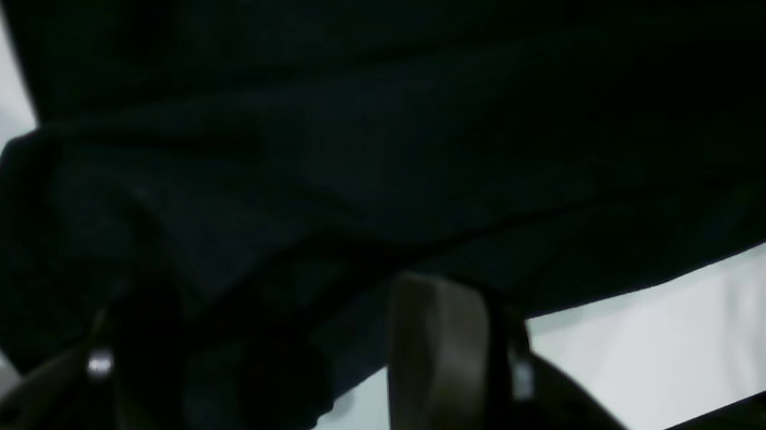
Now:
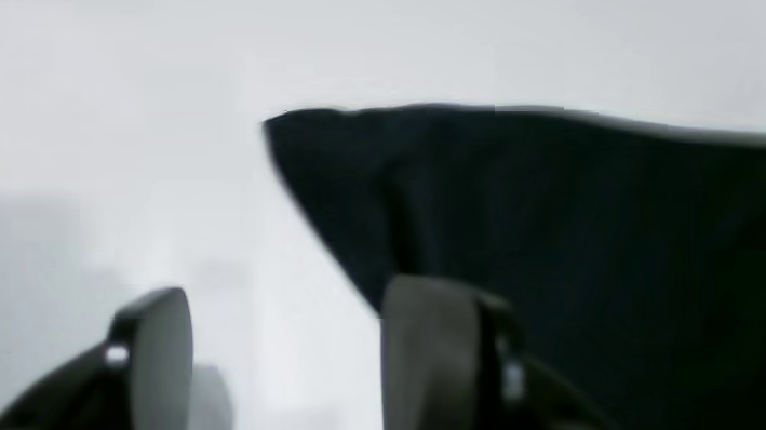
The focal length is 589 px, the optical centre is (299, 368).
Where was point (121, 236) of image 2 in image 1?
out of view
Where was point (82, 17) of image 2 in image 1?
out of view
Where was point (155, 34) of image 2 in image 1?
out of view
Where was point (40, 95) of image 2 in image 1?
out of view
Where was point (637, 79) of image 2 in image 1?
out of view
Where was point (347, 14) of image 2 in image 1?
out of view
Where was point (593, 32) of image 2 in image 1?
out of view
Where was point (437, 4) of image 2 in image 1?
out of view
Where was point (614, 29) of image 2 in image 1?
out of view
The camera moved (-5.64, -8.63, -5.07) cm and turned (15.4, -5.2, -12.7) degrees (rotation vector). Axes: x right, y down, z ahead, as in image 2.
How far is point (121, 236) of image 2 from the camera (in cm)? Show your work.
Same point in image 1: out of view, so can't triangulate
Depth ≈ 22.3 cm
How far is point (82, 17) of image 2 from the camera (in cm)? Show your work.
Same point in image 1: out of view, so can't triangulate
Depth ≈ 22.9 cm
